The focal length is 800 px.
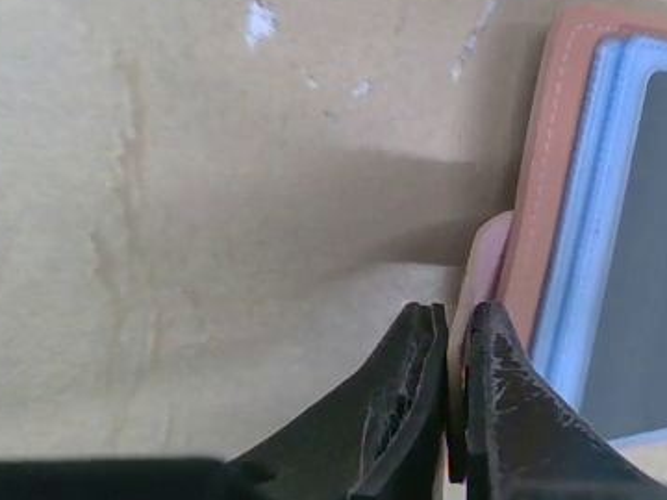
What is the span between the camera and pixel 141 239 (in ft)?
0.510

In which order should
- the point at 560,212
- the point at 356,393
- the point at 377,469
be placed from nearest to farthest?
the point at 377,469
the point at 356,393
the point at 560,212

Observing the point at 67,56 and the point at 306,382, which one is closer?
the point at 67,56

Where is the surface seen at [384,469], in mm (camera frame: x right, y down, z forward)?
(5, 20, 75)

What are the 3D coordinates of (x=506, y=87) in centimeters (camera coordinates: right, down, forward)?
(3.6, -3.4, 16.1)

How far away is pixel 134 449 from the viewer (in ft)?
0.556

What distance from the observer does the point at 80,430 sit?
166mm

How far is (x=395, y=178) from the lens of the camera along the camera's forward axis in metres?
0.162

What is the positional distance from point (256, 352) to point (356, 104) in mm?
54

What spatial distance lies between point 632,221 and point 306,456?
114mm

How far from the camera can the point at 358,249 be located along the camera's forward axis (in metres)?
0.166

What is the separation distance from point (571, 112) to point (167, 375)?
3.73 inches

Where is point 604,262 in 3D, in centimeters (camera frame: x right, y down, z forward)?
(6.0, 0.3, 17.1)

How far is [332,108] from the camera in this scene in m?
0.155

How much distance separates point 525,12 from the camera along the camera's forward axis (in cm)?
15.6

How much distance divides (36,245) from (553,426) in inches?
4.01

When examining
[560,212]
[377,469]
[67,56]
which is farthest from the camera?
[560,212]

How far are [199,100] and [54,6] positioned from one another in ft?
0.088

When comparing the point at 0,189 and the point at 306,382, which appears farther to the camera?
the point at 306,382

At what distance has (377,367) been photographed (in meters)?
0.110

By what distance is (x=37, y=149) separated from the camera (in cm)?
14.6

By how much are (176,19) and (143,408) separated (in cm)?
7.5

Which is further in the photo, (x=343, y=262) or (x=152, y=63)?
(x=343, y=262)
